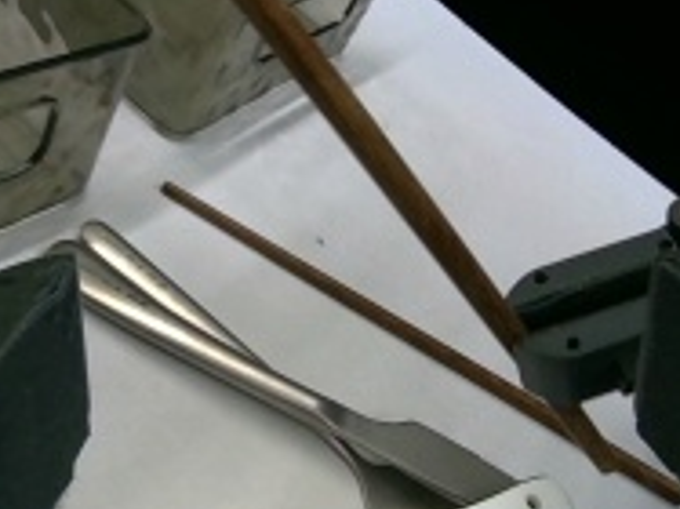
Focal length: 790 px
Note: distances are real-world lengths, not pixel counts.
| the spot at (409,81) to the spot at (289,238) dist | 16 cm |
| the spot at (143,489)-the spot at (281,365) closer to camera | the spot at (143,489) |
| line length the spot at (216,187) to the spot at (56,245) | 8 cm |
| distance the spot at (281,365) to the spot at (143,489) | 7 cm |
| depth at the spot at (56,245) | 27 cm |
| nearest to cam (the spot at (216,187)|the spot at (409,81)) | the spot at (216,187) |
